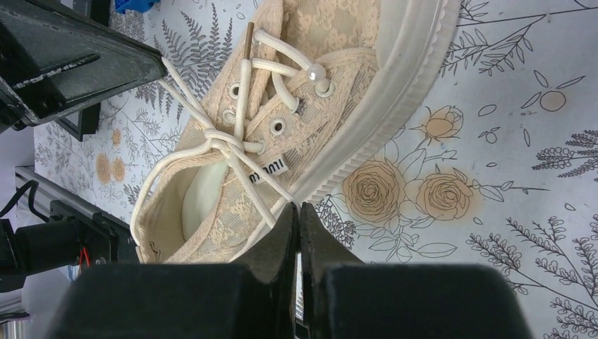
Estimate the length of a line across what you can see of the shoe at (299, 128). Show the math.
Actual span ≈ 9.4 cm
Edges: (239, 41), (337, 184)
Span in pixels = √((337 - 239)² + (184 - 41)²) = 173 px
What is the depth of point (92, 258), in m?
0.404
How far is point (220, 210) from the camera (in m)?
0.174
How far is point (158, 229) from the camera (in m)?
0.184
